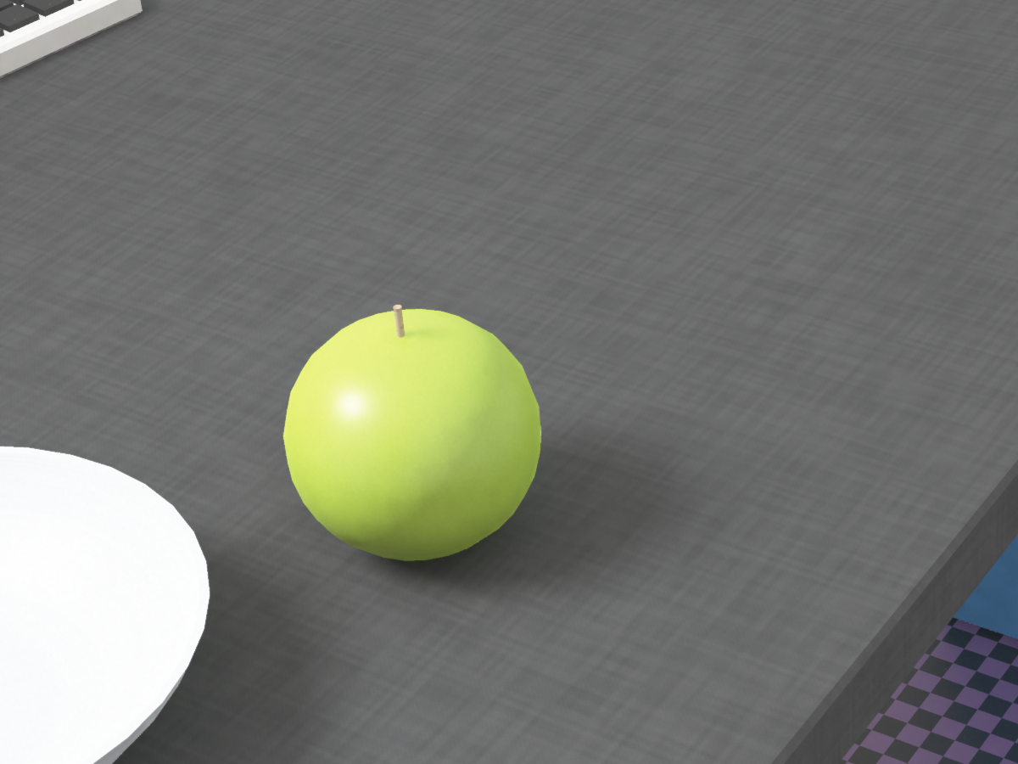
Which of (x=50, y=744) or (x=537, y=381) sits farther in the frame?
(x=537, y=381)

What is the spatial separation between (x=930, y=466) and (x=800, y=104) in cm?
25.0

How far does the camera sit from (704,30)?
1063 millimetres

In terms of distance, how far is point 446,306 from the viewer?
0.896 meters

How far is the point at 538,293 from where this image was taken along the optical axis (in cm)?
89.8

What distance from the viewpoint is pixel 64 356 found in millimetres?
888

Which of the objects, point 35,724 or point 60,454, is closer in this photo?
point 35,724

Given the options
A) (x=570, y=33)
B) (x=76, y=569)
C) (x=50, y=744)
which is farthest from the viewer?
(x=570, y=33)

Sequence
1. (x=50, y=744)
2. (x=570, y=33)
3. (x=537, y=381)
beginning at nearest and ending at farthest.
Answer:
(x=50, y=744) < (x=537, y=381) < (x=570, y=33)

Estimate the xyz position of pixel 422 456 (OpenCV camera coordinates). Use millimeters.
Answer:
(-25, 22, 729)

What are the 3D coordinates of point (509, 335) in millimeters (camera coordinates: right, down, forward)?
(0, -16, 876)

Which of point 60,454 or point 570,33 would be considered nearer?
point 60,454

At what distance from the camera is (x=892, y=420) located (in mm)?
816

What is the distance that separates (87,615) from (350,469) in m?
0.094

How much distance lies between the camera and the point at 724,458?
2.644ft

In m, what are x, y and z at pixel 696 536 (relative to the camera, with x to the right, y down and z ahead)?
(0.058, 0.048, 0.773)

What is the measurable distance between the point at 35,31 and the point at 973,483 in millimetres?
497

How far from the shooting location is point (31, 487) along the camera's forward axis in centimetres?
77.4

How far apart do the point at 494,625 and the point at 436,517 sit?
38 mm

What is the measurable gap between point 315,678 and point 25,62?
44.5 cm

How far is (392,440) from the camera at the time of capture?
728 millimetres

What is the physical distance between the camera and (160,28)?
3.630ft

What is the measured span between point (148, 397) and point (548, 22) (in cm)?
30.7
